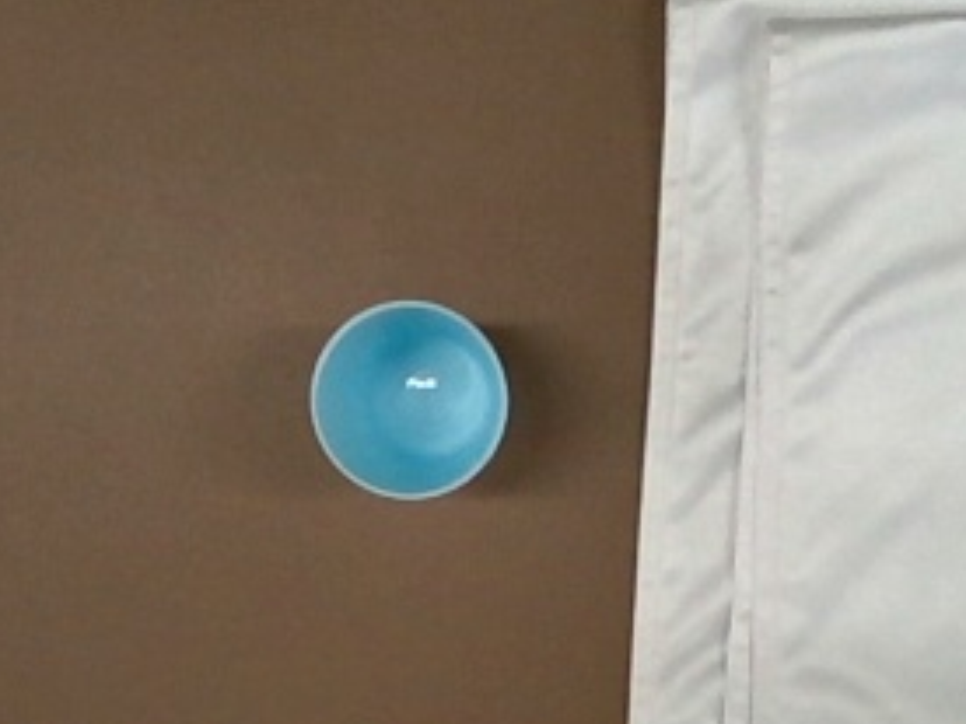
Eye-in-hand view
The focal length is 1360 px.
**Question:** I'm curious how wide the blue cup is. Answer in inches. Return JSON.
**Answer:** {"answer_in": 3.2}

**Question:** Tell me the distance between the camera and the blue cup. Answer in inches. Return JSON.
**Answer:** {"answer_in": 23.8}

